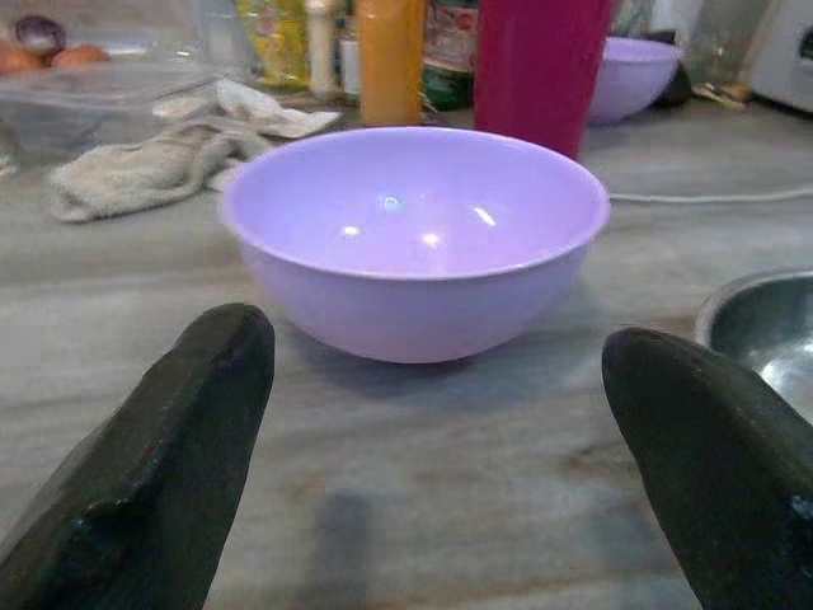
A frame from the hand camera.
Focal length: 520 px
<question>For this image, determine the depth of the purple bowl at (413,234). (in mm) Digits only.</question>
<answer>239</answer>
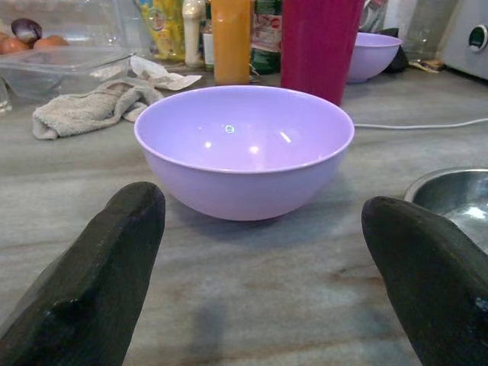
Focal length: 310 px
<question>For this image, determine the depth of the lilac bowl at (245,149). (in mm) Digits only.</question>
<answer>247</answer>
